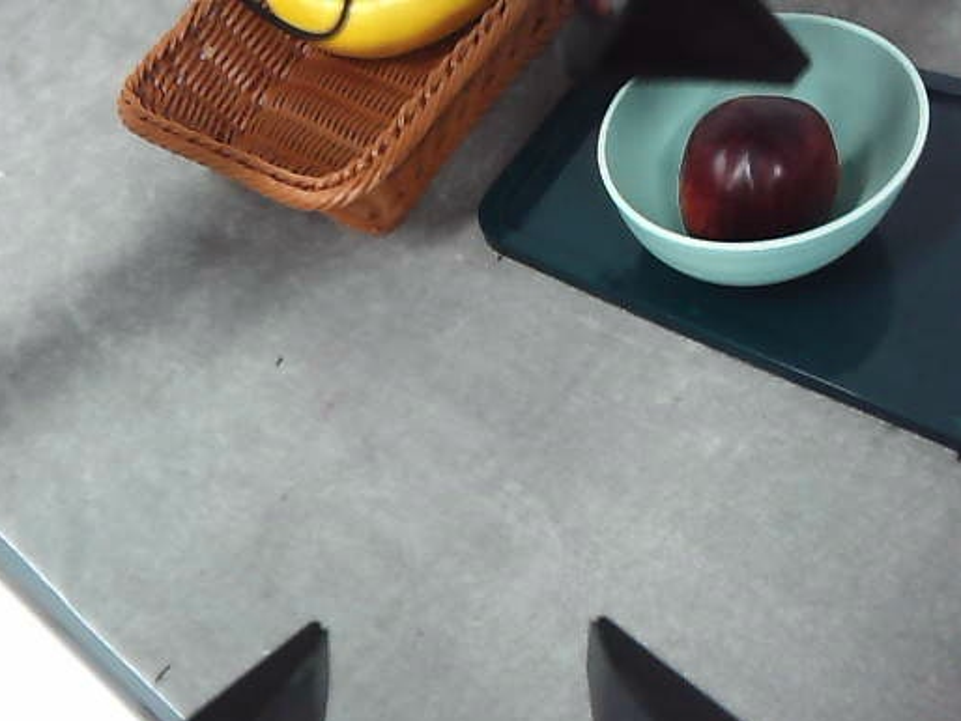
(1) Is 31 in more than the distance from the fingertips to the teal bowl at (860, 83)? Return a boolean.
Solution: True
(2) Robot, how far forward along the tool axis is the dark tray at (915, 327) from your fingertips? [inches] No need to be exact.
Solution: 9 in from the fingertips.
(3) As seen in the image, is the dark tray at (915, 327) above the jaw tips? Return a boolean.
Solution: True.
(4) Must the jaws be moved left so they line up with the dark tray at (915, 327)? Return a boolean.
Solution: False
